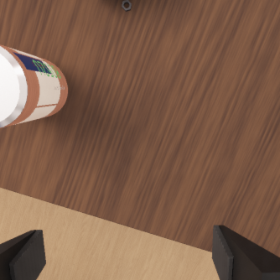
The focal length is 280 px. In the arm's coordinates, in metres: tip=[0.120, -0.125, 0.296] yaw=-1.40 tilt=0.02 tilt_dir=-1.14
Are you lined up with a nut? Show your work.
Nut: at (124, 3)
Where the gripper would land: (141, 144)
Error right in the picture: about -0.015 m
Error up in the picture: about 0.159 m
Picture right, in the arm's axes = (cos(yaw), sin(yaw)) = (cos(-1.40), sin(-1.40)) = (0.170, -0.985)
Picture up, in the arm's axes = (-sin(yaw), cos(yaw)) = (0.985, 0.170)
Move = error right * picture right + error up * picture up = -0.015 * (0.170, -0.985) + 0.159 * (0.985, 0.170) = (0.154, 0.042) m
New position = tip + move = (0.120, -0.125) + (0.154, 0.042) = (0.274, -0.083) m
Distance to move = sqrt(0.154^2 + 0.042^2) = 0.160 m
Lined up (within 0.02 m)? 0.160 >= 0.02, so no
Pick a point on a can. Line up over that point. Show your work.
Can: at (4, 86)
Where the gripper would land: (141, 144)
Error right in the picture: about -0.097 m
Error up in the picture: about 0.068 m
Picture right, in the arm's axes = (cos(yaw), sin(yaw)) = (cos(-1.40), sin(-1.40)) = (0.170, -0.985)
Picture up, in the arm's axes = (-sin(yaw), cos(yaw)) = (0.985, 0.170)
Move = error right * picture right + error up * picture up = -0.097 * (0.170, -0.985) + 0.068 * (0.985, 0.170) = (0.050, 0.107) m
New position = tip + move = (0.120, -0.125) + (0.050, 0.107) = (0.170, -0.018) m
Distance to move = sqrt(0.050^2 + 0.107^2) = 0.118 m
Lined up to begin with (within 0.02 m)? 0.118 >= 0.02, so no
